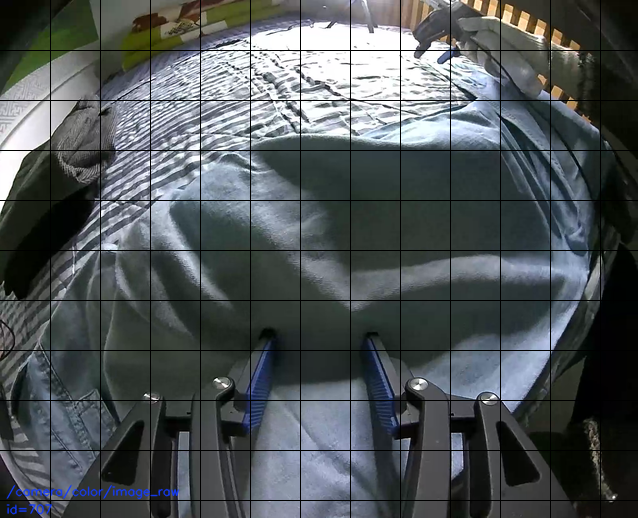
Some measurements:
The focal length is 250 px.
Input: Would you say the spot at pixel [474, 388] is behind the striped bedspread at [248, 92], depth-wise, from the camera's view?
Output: No.
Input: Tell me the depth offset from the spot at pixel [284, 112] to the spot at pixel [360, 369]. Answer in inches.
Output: -4.6 inches.
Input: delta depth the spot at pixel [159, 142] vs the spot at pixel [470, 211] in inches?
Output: 4.2 inches.
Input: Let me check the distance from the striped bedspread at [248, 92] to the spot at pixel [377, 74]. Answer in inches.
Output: 7.7 inches.
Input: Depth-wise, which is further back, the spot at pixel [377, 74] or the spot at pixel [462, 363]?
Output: The spot at pixel [377, 74].
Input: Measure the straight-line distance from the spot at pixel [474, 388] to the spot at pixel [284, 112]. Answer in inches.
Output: 11.5 inches.
